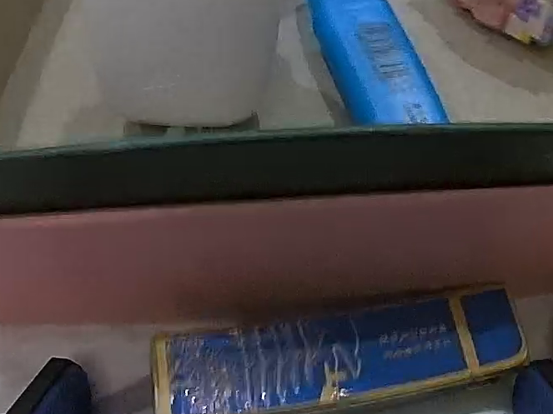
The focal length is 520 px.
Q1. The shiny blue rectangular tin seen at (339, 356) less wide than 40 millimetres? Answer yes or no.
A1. Yes

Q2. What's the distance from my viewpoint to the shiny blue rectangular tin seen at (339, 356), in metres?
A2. 0.099 metres

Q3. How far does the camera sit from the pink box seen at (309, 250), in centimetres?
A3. 9.0 centimetres

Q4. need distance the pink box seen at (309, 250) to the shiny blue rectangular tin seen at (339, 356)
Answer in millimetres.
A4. 25 millimetres

